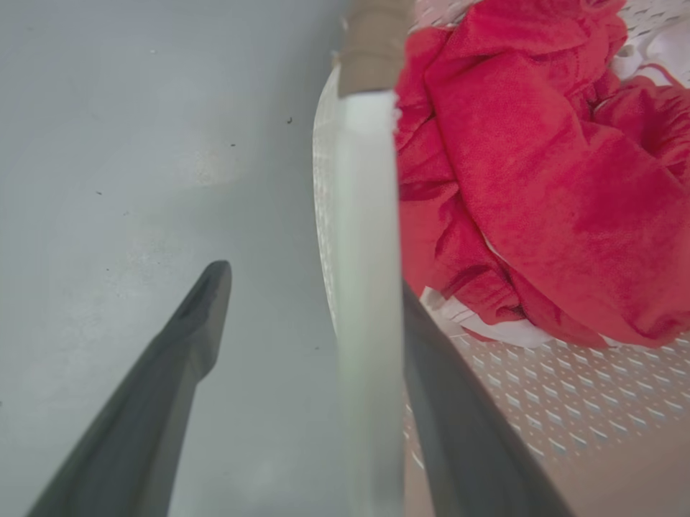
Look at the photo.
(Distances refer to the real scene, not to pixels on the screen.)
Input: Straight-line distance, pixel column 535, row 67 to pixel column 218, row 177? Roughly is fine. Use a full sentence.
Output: Pixel column 535, row 67 and pixel column 218, row 177 are 0.18 metres apart.
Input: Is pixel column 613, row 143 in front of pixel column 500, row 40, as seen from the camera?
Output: No
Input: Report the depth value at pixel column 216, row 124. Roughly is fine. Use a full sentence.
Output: The z-distance from the camera to pixel column 216, row 124 is 0.19 metres.
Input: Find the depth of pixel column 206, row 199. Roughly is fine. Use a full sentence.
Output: The photo places pixel column 206, row 199 at a depth of 0.20 metres.
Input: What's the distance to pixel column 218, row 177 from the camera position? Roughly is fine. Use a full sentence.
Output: Relative to the camera, pixel column 218, row 177 sits at a depth of 0.19 metres.
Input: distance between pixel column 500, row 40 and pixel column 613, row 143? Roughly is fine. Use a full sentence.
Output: Measured in 3D, the distance from pixel column 500, row 40 to pixel column 613, row 143 is 0.09 metres.
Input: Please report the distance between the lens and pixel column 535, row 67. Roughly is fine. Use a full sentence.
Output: The distance between the lens and pixel column 535, row 67 is 0.19 metres.
